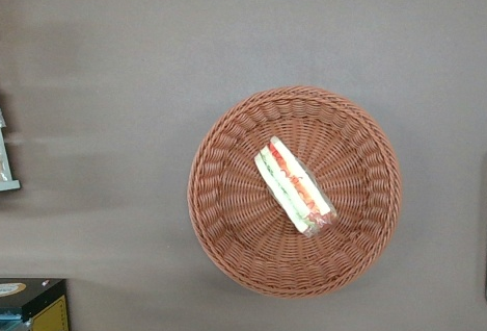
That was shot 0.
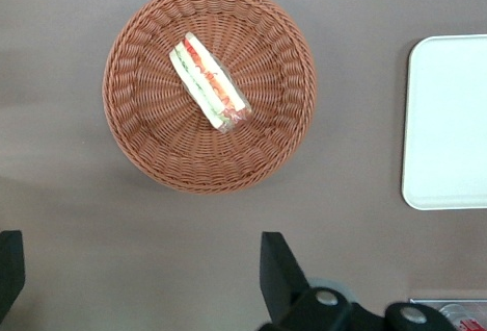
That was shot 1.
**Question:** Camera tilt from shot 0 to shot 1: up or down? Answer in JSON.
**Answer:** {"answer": "down"}

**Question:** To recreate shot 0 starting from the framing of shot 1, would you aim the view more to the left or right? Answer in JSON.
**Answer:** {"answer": "left"}

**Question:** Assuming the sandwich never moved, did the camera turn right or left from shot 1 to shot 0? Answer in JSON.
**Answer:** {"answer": "left"}

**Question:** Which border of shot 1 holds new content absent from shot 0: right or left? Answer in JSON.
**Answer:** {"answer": "right"}

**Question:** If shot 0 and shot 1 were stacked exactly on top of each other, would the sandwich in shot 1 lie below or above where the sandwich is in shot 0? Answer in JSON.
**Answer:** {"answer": "above"}

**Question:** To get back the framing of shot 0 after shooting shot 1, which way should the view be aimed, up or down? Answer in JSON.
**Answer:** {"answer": "up"}

